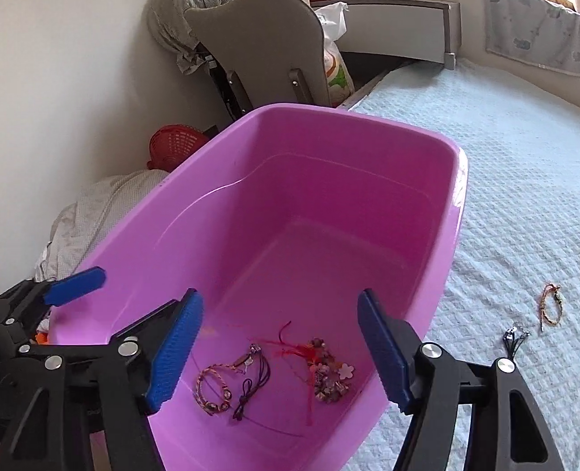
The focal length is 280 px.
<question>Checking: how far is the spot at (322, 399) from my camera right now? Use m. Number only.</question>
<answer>0.262</answer>
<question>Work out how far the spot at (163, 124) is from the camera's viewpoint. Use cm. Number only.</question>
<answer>104.3</answer>
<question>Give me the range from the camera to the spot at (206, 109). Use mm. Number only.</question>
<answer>1170</answer>
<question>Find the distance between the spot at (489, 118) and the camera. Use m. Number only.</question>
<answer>0.523</answer>
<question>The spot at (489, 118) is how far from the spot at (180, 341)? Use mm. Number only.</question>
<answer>782</answer>
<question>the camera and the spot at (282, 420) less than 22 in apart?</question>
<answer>yes</answer>
